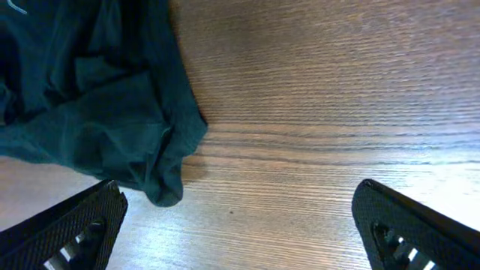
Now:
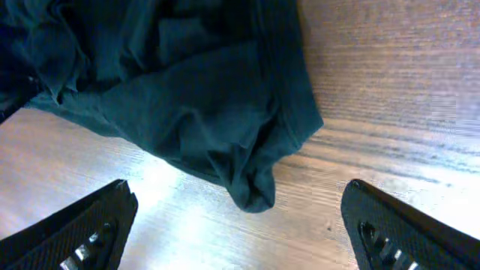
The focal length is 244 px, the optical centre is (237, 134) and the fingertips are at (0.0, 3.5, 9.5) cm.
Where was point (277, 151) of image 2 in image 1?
[176, 153]
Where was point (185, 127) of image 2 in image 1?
[102, 143]
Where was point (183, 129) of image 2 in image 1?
[101, 145]
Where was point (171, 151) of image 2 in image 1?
[92, 165]
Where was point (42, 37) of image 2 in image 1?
out of view
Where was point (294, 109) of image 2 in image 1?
[184, 119]
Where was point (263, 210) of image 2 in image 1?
[174, 203]
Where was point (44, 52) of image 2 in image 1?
out of view
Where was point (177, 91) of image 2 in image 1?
[89, 113]
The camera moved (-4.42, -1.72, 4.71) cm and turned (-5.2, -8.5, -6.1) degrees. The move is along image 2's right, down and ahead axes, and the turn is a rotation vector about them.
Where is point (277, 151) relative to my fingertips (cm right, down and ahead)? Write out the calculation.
Match in image 1: (176, 153)
Lens distortion: small
Corrected for the turn = (176, 153) rotated by (5.2, 8.5, 6.1) degrees = (213, 126)
Shift in x = 213 − 277 = -64 px
Pixels from centre = 213 − 237 = -24 px
Depth = (focal length × move right − pixels from centre × move ahead) ÷ shift = (244 × (-4.42) − (-24) × 4.71) ÷ (-64) = (-1078.48 − (-113.04)) ÷ (-64) = -965.44 ÷ (-64) = 15.1 cm
Right of the camera = (x − centre x) × depth ÷ focal length = (277 − 237) × 15.1 ÷ 244 = 2.5 cm
Down from the camera = (y − centre y) × depth ÷ focal length = (151 − 134) × 15.1 ÷ 244 = 1.1 cm
Offset = (right, down, depth) − fingertips = (2.5, 1.1, 15.1) − (0.0, 3.5, 9.5) = (2.5, -2.4, 5.6) cm
Between the fingers? no
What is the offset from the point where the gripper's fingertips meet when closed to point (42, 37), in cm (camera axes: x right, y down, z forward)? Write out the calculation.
Match in image 1: out of view, so can't triangulate
Depth by eye ≈ 22.2 cm
Right of the camera ≈ -18.0 cm
Down from the camera ≈ -8.9 cm
Offset = (right, down, depth) − fingertips = (-18.0, -8.9, 22.2) − (0.0, 3.5, 9.5) = (-18.0, -12.4, 12.7) cm
Between the fingers? no
